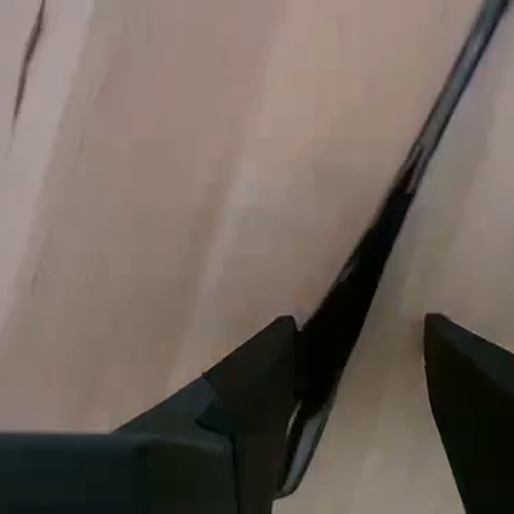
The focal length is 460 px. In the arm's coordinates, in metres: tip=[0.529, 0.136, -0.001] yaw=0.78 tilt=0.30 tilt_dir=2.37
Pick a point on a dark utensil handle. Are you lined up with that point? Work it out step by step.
Dark utensil handle: at (356, 286)
Going straight down, the gripper lands at: (360, 342)
Error right in the image: about -0.002 m
Error up in the image: about 0.015 m
Image right, in the arm's axes = (cos(yaw), sin(yaw)) = (cos(0.78), sin(0.78)) = (0.711, 0.703)
Image up, in the arm's axes = (-sin(yaw), cos(yaw)) = (-0.703, 0.711)
Move = error right * image right + error up * image up = -0.002 * (0.711, 0.703) + 0.015 * (-0.703, 0.711) = (-0.012, 0.009) m
Goal = tip + move = (0.529, 0.136) + (-0.012, 0.009) = (0.517, 0.145) m
Distance to move = sqrt((-0.012)^2 + 0.009^2) = 0.015 m
Lined up (within 0.02 m)? 0.015 < 0.02, so yes
